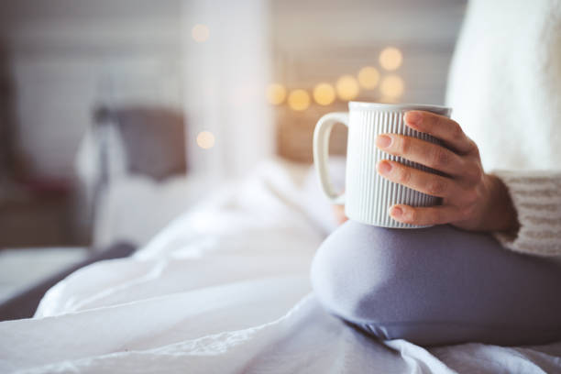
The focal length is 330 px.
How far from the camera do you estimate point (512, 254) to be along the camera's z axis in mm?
419

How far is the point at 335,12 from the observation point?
112 inches

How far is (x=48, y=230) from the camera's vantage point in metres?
2.54

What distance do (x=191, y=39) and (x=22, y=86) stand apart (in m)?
2.19

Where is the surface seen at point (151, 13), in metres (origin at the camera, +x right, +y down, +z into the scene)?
(-1.18, -1.59, 2.99)

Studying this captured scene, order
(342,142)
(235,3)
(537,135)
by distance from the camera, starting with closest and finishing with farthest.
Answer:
(537,135) < (235,3) < (342,142)

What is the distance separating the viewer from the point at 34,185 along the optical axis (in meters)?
3.09

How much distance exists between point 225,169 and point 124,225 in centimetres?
71

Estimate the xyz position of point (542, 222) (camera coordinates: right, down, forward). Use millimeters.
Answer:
(328, 44, 409)

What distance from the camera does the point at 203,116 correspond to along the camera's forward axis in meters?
2.09

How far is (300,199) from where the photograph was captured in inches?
39.0

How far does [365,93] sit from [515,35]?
7.58 feet

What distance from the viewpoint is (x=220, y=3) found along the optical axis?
1.95 m

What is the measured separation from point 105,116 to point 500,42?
2477 mm

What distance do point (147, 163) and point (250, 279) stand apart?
1.96 m

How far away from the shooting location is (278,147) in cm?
259

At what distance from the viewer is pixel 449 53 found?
2.71 m

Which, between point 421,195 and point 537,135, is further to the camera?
point 537,135

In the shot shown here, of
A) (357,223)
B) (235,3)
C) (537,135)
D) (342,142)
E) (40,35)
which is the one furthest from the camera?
(40,35)

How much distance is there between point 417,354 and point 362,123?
256mm

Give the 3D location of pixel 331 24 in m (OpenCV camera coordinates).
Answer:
(0.45, -1.44, 2.88)

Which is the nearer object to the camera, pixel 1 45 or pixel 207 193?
pixel 207 193

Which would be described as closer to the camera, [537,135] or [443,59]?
[537,135]
